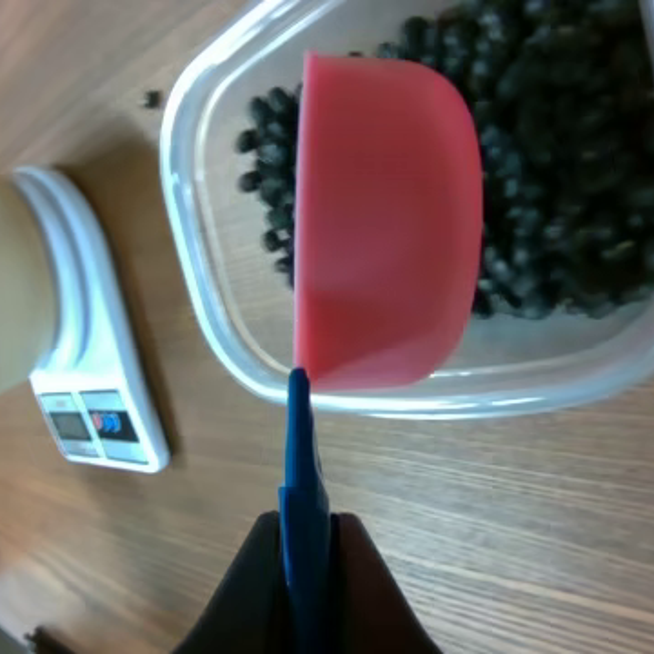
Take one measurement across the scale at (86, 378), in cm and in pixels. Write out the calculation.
Physical size ≈ 21.5 cm
Edges: (26, 168), (114, 468)
Size in the image = √((114 − 26)² + (468 − 168)²) = 313 px
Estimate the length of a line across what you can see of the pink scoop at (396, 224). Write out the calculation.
Physical size ≈ 3.8 cm
Edges: (296, 221), (479, 228)
Size in the image = √((479 − 296)² + (228 − 221)²) = 183 px
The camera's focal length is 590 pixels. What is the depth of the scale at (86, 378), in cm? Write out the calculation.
Depth = focal length × physical size / size in the image = 590 × 21.5 / 313 = 40.5 cm
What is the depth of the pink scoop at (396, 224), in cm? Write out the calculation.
Depth = focal length × physical size / size in the image = 590 × 3.8 / 183 = 12.3 cm
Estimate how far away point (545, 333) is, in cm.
20.1
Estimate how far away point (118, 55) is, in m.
0.332
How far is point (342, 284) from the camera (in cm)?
11.6
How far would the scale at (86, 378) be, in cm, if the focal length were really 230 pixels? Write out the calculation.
Depth = focal length × physical size / size in the image = 230 × 21.5 / 313 = 15.8 cm
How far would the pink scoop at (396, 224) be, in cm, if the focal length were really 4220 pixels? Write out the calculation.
Depth = focal length × physical size / size in the image = 4220 × 3.8 / 183 = 87.6 cm
